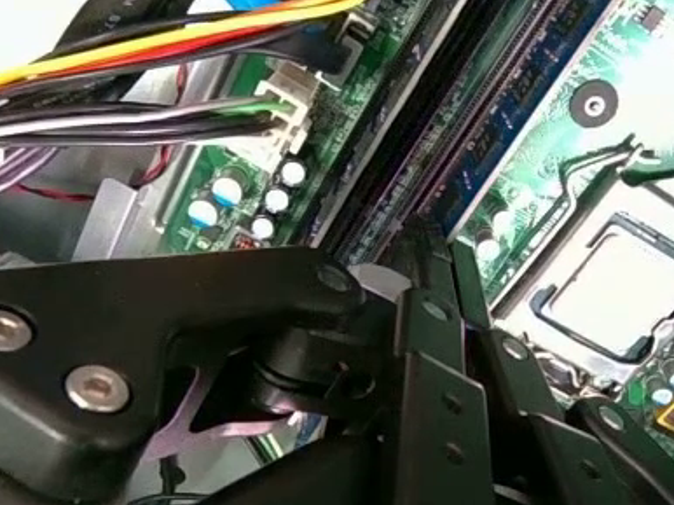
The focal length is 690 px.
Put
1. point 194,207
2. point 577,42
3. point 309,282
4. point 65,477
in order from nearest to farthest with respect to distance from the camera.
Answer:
point 65,477
point 309,282
point 577,42
point 194,207

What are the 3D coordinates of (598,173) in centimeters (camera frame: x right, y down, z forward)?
(6.8, -2.0, 18.0)

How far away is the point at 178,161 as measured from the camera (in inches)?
7.85

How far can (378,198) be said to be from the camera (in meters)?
0.185

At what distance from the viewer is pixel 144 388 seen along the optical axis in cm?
7.9

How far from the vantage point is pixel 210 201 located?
0.188 m

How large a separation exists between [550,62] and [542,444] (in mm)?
103

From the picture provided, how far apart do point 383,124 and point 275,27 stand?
4.3 centimetres

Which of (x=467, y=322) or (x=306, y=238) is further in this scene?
(x=306, y=238)

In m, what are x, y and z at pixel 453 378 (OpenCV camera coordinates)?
(0.017, 0.019, 0.101)

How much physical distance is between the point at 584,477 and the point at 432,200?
0.104m

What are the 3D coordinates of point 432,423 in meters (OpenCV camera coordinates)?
(0.012, 0.022, 0.088)

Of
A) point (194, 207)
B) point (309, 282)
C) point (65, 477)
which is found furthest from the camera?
point (194, 207)

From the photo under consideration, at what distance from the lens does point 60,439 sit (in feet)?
0.227

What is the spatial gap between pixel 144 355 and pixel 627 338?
6.13 inches

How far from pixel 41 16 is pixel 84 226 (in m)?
0.058

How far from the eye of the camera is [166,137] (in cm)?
14.0

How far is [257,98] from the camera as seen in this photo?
0.153 m

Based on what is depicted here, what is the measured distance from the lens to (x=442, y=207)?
186mm

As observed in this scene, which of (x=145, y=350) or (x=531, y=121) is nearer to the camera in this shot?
(x=145, y=350)

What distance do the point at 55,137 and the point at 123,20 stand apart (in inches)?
1.01

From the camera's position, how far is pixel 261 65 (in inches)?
6.88
